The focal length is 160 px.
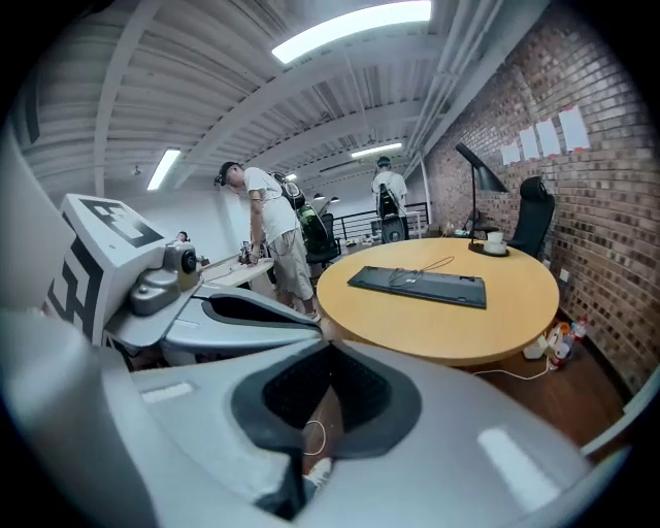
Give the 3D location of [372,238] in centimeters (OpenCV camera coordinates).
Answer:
(126.8, -74.4, 462.0)

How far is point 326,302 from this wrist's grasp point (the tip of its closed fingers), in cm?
39.9

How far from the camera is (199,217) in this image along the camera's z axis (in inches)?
123.08

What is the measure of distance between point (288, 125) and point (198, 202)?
283.1 cm

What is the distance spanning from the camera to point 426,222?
14.179ft

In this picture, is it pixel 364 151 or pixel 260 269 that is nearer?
pixel 260 269

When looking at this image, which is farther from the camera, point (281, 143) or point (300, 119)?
point (281, 143)

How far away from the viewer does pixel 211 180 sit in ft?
10.983

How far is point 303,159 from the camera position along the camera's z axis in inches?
161.28

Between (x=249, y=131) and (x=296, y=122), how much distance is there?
0.906m

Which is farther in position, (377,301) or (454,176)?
(454,176)

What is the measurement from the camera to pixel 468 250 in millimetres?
625

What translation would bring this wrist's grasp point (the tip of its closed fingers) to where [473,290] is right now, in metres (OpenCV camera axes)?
(0.388, 0.020, 0.221)

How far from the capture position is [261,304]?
0.124m

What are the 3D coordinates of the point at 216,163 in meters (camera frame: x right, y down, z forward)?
(-2.684, -2.330, 2.777)

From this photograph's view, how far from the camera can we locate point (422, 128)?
2.373 metres

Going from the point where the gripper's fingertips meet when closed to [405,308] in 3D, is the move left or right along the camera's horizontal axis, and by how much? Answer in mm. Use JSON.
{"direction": "right", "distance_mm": 201}

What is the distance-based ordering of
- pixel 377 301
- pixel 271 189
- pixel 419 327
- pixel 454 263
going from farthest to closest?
pixel 271 189, pixel 454 263, pixel 377 301, pixel 419 327

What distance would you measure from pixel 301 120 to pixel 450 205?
139.35 inches

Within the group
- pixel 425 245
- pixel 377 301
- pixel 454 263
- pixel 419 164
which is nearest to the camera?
pixel 377 301

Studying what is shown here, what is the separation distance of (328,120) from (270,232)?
2.879 m

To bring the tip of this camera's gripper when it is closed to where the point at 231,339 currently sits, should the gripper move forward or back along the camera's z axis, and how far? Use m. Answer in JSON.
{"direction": "back", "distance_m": 0.037}

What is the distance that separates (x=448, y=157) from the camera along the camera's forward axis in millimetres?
2369

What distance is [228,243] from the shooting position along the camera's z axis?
3.983 m

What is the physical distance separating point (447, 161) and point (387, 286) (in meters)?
3.728

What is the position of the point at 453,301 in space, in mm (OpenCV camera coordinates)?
(307, 97, 328)

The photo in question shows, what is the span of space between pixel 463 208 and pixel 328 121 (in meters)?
3.116
